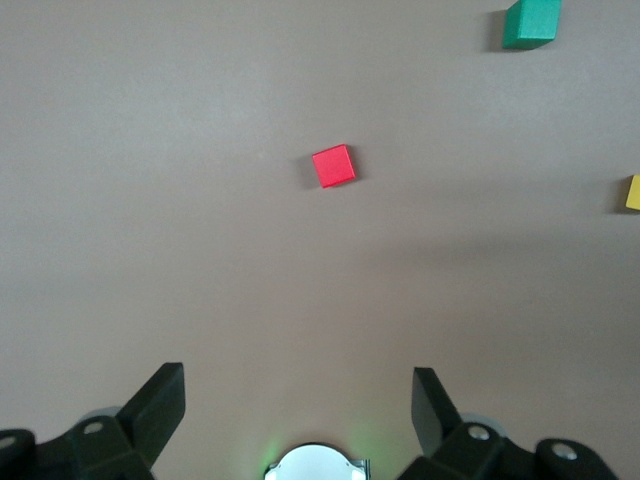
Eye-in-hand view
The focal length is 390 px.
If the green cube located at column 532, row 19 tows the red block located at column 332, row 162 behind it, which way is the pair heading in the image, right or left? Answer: right
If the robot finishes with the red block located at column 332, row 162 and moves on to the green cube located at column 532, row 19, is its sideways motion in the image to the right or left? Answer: right
